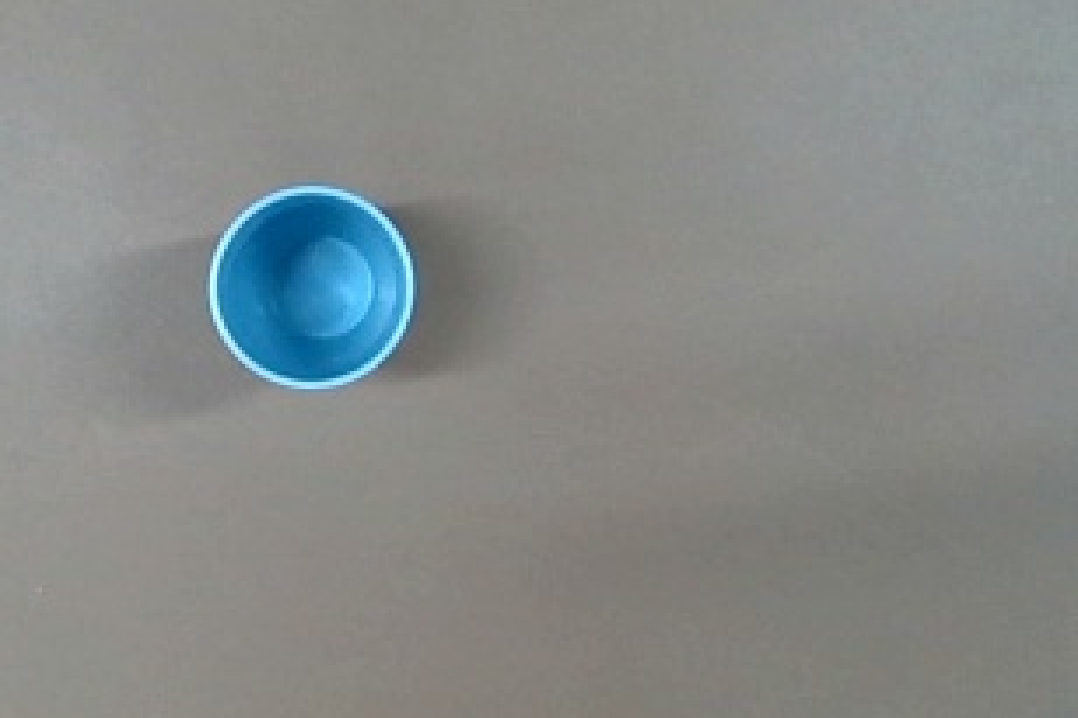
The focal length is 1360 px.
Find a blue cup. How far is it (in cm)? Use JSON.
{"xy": [313, 281], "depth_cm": 61.1}
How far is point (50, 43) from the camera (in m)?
0.607
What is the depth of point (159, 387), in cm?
62.2
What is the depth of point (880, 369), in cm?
62.6
